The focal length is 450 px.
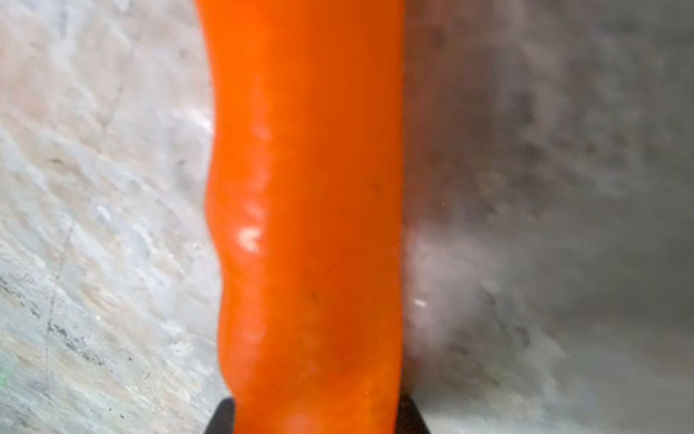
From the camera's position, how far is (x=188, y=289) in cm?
10.2

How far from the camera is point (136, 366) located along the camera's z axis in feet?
0.484

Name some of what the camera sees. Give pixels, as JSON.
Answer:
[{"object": "orange-handled sickle", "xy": [310, 113]}]

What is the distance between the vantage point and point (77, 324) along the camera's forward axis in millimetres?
142

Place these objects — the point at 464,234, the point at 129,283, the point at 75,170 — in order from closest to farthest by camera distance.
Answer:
the point at 464,234, the point at 75,170, the point at 129,283

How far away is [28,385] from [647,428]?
0.254 meters

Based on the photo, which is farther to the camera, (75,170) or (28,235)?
(28,235)

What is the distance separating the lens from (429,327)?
3.20 inches

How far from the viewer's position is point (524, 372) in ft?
0.267

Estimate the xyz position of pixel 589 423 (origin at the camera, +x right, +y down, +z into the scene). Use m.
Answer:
(0.040, 0.032, 0.085)

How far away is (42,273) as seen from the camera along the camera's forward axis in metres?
0.127

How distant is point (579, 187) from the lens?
5.5cm

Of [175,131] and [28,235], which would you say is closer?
[175,131]

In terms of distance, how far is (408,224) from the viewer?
0.067 m

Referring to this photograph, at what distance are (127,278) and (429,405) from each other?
7.4cm

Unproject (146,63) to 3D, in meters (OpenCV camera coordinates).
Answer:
(-0.029, -0.021, 0.062)

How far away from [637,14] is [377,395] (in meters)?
0.059
